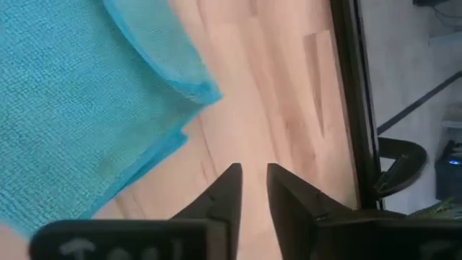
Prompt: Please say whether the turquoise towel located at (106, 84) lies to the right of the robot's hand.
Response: no

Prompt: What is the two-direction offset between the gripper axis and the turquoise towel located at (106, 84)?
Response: left by 3.4 in; up by 1.3 in

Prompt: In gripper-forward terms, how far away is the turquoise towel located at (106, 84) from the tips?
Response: 1.8 in

